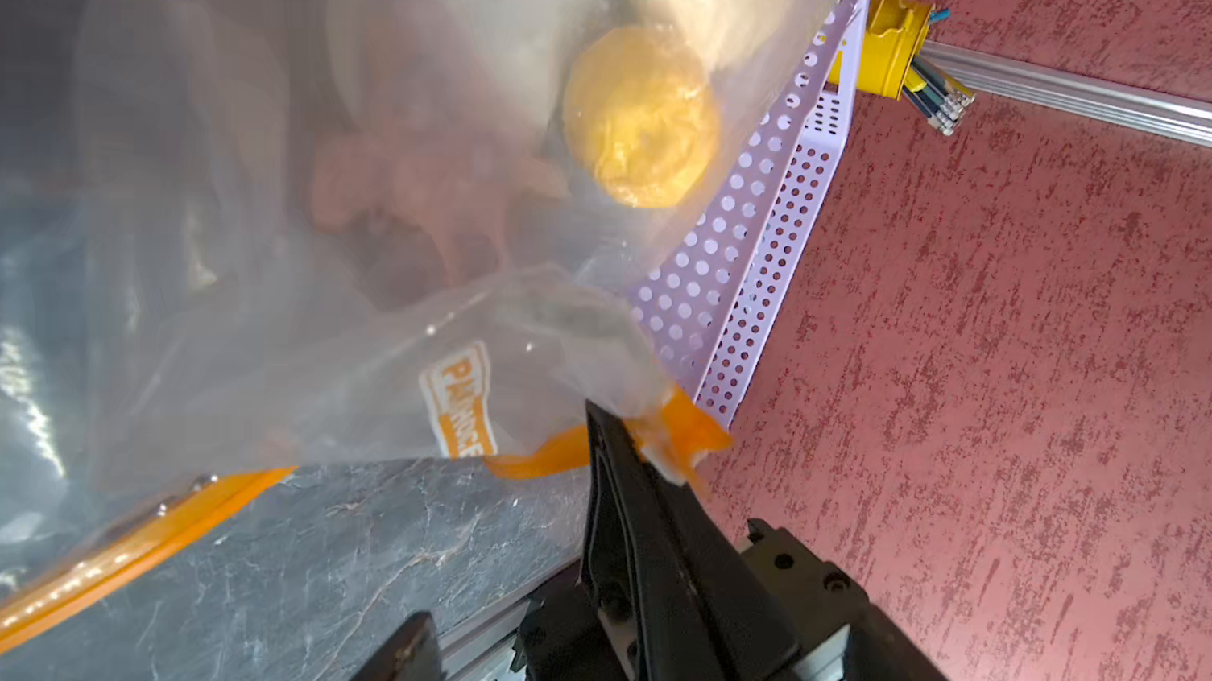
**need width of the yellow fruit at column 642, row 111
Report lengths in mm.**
64 millimetres

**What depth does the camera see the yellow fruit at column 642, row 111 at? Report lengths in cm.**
22.5 centimetres

